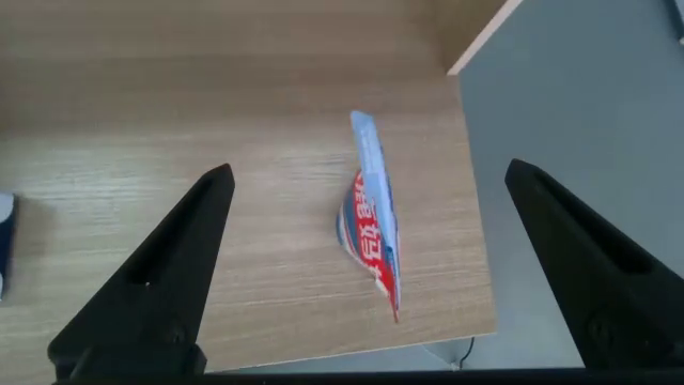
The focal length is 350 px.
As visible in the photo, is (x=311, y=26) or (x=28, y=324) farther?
(x=311, y=26)

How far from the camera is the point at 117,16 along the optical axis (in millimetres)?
425

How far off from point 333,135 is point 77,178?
294 millimetres

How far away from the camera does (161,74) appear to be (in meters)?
0.423

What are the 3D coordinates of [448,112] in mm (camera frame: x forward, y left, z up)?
(468, -145, 105)

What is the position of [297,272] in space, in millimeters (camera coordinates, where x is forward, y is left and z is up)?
(403, 48, -93)

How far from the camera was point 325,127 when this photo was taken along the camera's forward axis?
1.445 feet

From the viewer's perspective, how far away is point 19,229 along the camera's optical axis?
37.0 centimetres

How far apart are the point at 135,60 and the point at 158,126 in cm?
9.0

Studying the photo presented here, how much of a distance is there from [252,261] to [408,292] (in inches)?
7.27

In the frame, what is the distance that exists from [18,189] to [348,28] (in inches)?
16.98

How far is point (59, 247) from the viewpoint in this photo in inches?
14.62

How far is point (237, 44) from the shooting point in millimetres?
444

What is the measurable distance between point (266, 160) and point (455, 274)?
0.268m

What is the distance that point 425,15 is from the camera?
487 mm

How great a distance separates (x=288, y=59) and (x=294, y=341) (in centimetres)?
34.3

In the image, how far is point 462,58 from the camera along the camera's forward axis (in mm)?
435

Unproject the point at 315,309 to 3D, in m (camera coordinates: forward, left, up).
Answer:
(0.398, 0.027, -0.135)

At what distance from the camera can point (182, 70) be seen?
42.7 cm
